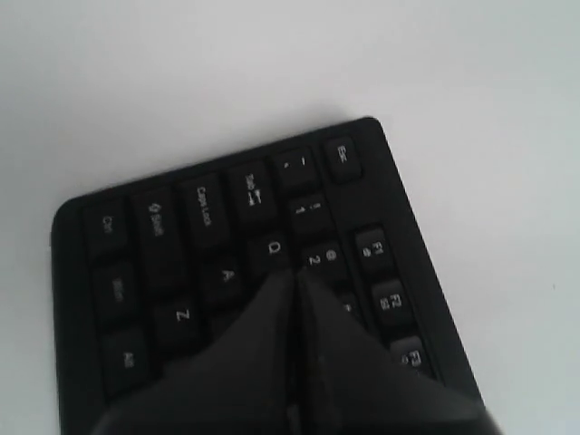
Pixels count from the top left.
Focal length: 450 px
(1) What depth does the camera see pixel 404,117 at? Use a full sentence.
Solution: Pixel 404,117 is at a depth of 20.4cm.
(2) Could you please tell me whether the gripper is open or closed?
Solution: The dark, blurry shape at the bottom looks closed, with only a thin line visible down its middle.
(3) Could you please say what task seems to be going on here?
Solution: The gripper seems to be positioned over the keyboard, perhaps to press a key, though the exact task isn't certain.
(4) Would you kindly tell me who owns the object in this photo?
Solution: I'm sorry, but I can't tell who owns it from the photo.
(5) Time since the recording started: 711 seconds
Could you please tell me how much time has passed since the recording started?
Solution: 711 seconds.
